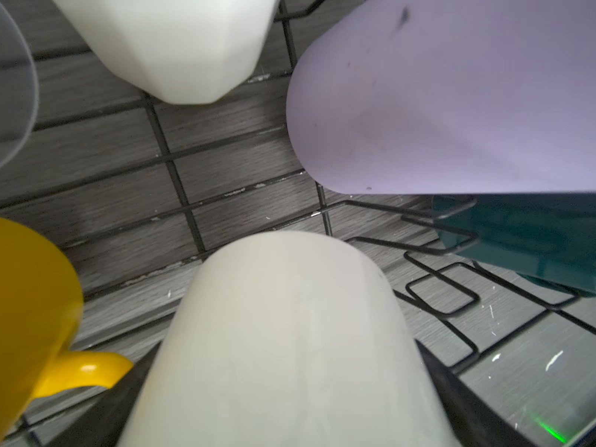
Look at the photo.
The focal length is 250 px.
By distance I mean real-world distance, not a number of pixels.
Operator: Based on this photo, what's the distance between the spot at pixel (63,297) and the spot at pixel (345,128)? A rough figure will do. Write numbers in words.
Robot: Thirteen centimetres.
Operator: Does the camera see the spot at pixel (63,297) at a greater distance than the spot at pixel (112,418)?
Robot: Yes.
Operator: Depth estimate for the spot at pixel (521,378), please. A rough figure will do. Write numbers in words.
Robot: Thirty-two centimetres.
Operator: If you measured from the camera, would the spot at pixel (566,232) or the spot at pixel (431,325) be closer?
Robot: The spot at pixel (566,232).
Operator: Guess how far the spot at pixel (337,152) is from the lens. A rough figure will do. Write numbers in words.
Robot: Eleven centimetres.
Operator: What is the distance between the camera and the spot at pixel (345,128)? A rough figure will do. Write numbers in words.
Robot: Ten centimetres.
